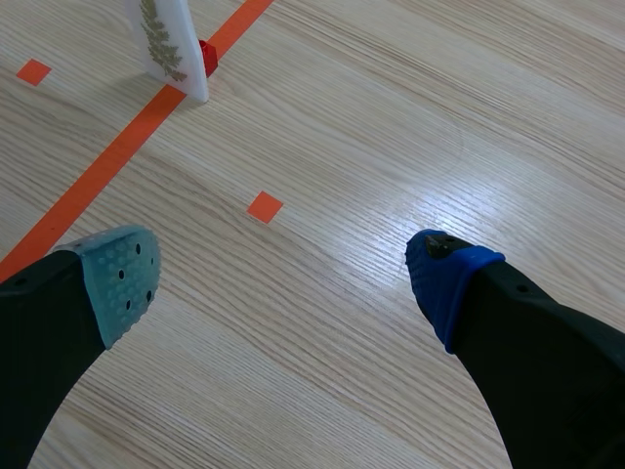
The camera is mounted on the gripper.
1. How far is the spot at pixel [569, 283] from where the picture was taken in inches?
The spot at pixel [569, 283] lies at roughly 11.4 inches from the camera.
2. How far is the spot at pixel [164, 419] from where the picture was taken in inches?
The spot at pixel [164, 419] lies at roughly 9.2 inches from the camera.
3. How far is the spot at pixel [194, 136] from where the picture was taken in inches?
The spot at pixel [194, 136] lies at roughly 11.8 inches from the camera.
4. How far is the spot at pixel [139, 37] from where the picture was taken in inches?
The spot at pixel [139, 37] lies at roughly 10.9 inches from the camera.
5. How far is the spot at pixel [523, 111] from where the picture was taken in inches?
The spot at pixel [523, 111] lies at roughly 13.4 inches from the camera.
